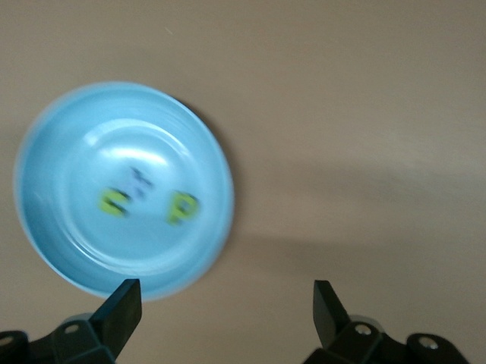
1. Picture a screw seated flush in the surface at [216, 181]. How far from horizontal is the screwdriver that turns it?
52°
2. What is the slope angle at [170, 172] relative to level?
2°
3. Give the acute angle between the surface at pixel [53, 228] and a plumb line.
60°
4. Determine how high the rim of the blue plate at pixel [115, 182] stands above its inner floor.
2.1 cm
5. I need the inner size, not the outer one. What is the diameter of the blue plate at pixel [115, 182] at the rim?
19.1 cm
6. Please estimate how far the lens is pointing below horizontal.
84°
